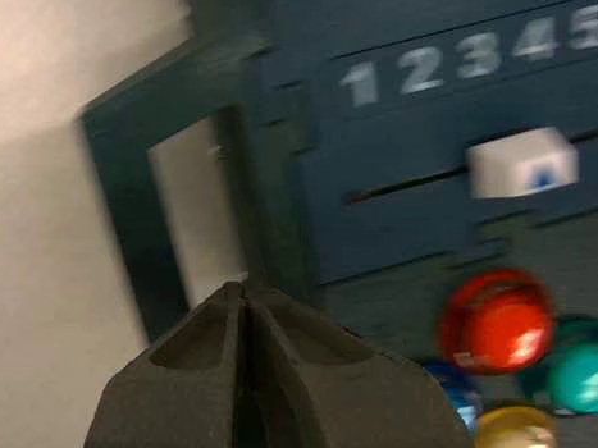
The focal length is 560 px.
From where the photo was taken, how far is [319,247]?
14.8cm

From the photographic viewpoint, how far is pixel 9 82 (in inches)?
7.16

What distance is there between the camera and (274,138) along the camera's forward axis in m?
0.135

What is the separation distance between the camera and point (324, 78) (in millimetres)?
134

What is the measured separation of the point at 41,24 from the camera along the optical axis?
180 millimetres

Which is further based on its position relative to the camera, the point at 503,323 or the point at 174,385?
the point at 503,323

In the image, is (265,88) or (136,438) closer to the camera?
(136,438)

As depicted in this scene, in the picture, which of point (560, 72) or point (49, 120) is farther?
point (49, 120)

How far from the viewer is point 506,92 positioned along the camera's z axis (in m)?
0.149

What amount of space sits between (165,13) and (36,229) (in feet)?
0.311

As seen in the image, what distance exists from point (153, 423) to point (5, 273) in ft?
0.529

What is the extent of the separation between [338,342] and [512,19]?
0.094 metres

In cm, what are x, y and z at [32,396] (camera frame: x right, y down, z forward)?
(-11.2, 7.3, 22.1)

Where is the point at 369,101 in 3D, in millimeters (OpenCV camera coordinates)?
(16, -30, 139)

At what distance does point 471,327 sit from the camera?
164 millimetres

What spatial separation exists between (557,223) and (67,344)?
0.181 meters

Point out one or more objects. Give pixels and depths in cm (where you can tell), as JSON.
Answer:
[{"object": "blue button", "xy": [453, 391]}, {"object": "box", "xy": [382, 190], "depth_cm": 14.8}, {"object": "side handle", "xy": [119, 152], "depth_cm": 12.5}]

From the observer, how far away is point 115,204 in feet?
0.422
